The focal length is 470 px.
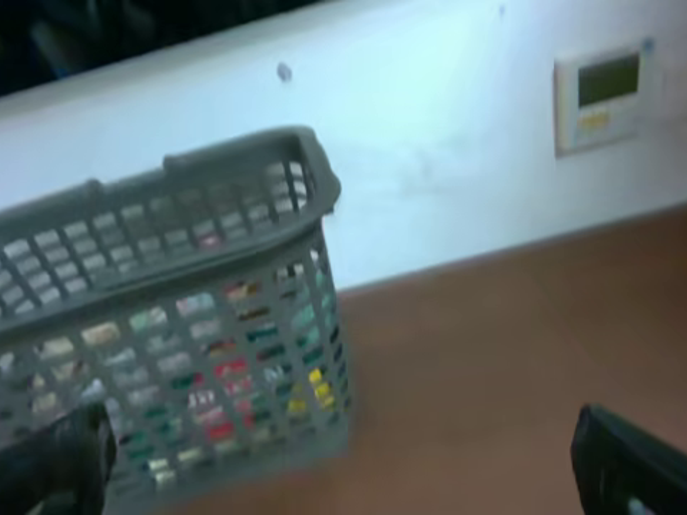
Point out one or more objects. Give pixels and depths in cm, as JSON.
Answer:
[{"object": "small wall panel", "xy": [601, 97], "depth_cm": 61.5}, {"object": "white wall", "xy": [463, 159], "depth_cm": 64.4}]

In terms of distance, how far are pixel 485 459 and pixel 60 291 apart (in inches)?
21.03

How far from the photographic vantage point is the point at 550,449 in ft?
1.412

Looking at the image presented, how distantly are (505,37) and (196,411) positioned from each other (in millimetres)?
549

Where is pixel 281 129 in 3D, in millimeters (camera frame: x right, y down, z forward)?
(-76, -157, 570)

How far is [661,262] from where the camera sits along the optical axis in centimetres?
60.7

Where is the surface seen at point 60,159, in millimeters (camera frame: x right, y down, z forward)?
(-371, -129, 606)

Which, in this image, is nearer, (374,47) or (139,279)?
(139,279)

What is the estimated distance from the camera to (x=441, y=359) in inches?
22.07

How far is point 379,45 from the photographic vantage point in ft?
1.852

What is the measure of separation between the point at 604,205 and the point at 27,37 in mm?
804

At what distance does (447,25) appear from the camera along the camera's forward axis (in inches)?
22.01

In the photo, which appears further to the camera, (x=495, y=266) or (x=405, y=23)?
(x=495, y=266)

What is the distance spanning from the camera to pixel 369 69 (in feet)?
1.895

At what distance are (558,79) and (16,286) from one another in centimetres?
73.0

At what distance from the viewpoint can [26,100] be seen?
57.2 centimetres

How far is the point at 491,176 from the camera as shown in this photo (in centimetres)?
66.0
